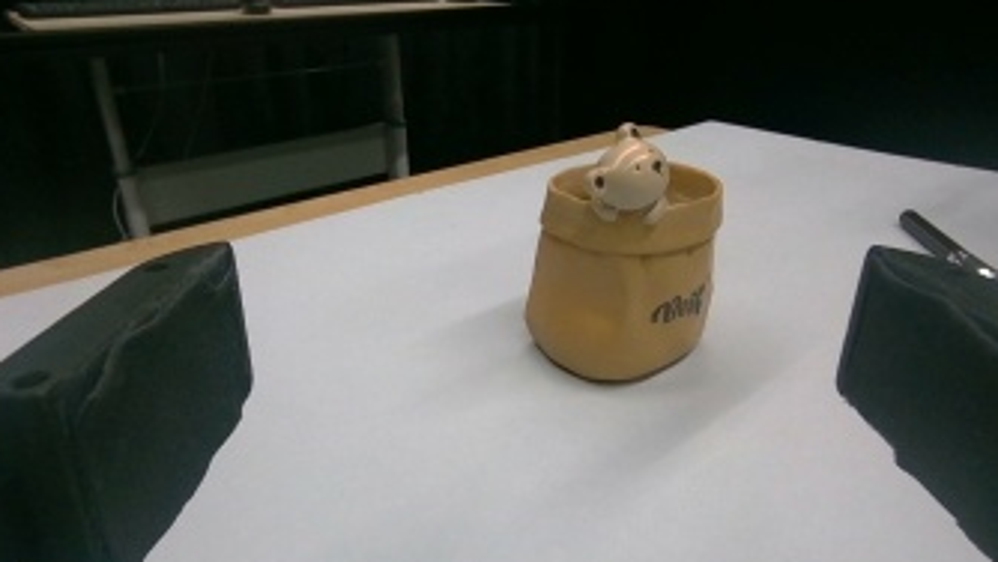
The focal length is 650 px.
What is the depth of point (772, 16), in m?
0.969
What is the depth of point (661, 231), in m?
0.255
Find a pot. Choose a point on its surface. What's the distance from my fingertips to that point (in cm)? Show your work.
Where the fingertips would meet: pixel (558, 333), depth: about 11.2 cm
Pot: pixel (628, 279), depth: about 26.0 cm
Ahead = object depth - fingertip depth = 26.0 - 11.2 = 14.8 cm
Right of the fingertips: about 4.3 cm
Down from the fingertips: about -1.3 cm
Distance = sqrt(ahead^2 + right^2 + down^2) = sqrt(14.8^2 + 4.3^2 + (-1.3)^2) = 15.5 cm
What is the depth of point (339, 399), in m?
0.274
